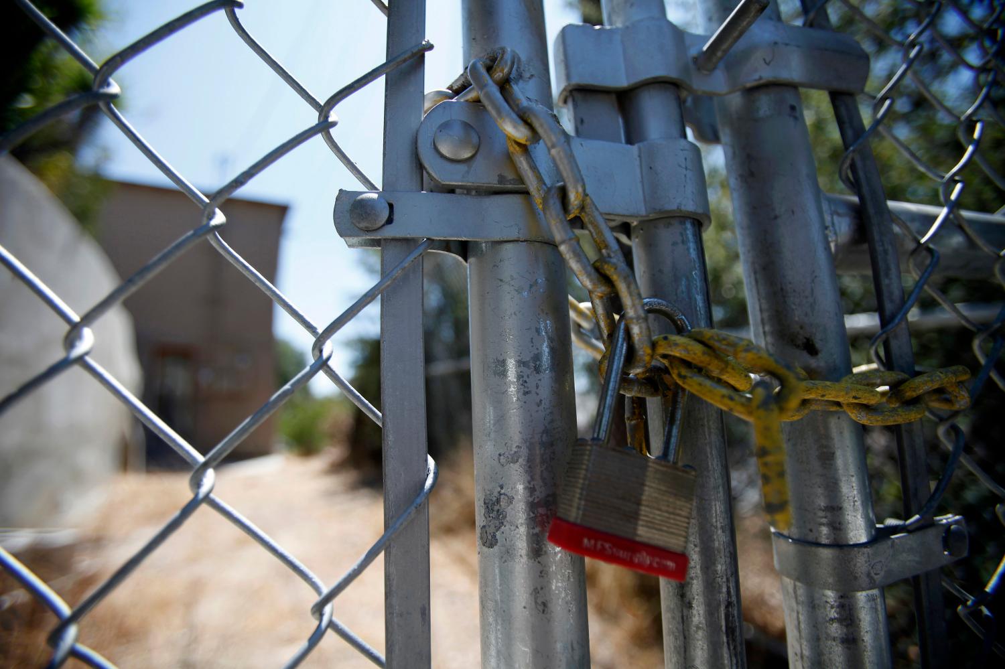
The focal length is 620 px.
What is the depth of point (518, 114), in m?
0.202
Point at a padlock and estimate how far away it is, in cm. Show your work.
Pixel: (626, 488)
Edge pixels: (628, 566), (648, 299)
Size in pixels = √((648 - 628)² + (566 - 299)²) = 268 px
True size ≈ 8.1 cm
Distance = focal length · true size / size in pixels = 620 · 8.1 / 268 = 18.7 cm
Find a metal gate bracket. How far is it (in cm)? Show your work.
Pixel: (681, 49)
Edge pixels: (555, 58), (868, 61)
Size in pixels = √((868 - 555)² + (61 - 58)²) = 313 px
True size ≈ 13.7 cm
Distance = focal length · true size / size in pixels = 620 · 13.7 / 313 = 27.1 cm
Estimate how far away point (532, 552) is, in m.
0.205
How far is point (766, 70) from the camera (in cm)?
27.0
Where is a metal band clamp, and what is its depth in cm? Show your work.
Pixel: (872, 556)
Edge pixels: (775, 568), (966, 544)
Size in pixels = √((966 - 775)² + (568 - 544)²) = 193 px
True size ≈ 7.8 cm
Distance = focal length · true size / size in pixels = 620 · 7.8 / 193 = 25.1 cm
